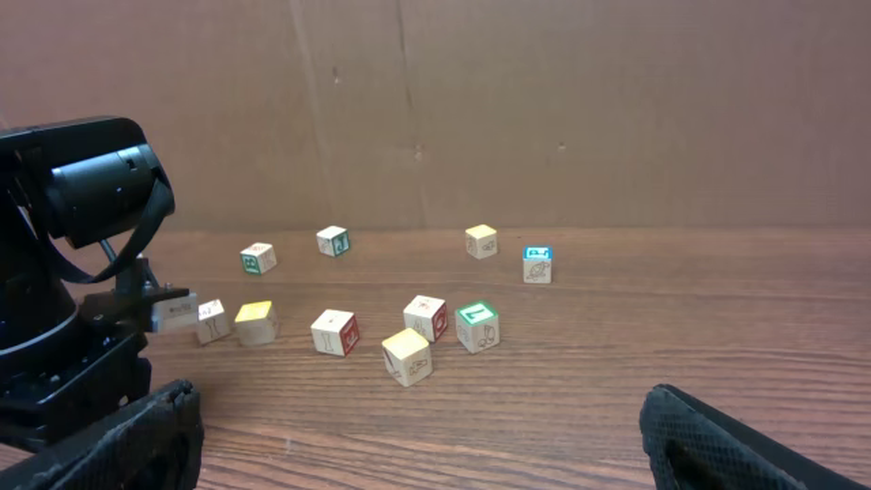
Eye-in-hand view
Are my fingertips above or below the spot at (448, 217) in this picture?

The fingertips appear below the spot at (448, 217) in the picture.

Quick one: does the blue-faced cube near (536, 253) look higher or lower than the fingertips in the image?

The blue-faced cube near (536, 253) is higher in the image.

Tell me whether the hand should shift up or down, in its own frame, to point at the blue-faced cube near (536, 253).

In the gripper's frame, pointing straight at the blue-faced cube near (536, 253) requires the gripper to move down.

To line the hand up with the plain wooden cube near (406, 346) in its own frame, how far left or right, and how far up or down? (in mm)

It's 22mm left and 157mm down in the gripper's frame.

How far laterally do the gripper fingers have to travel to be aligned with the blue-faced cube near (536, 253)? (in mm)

About 112mm right, I think.

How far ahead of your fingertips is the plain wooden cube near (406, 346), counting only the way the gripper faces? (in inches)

Roughly 8.8in ahead of the tips.

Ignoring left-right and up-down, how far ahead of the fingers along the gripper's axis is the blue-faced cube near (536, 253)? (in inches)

Roughly 14.2in ahead of the tips.

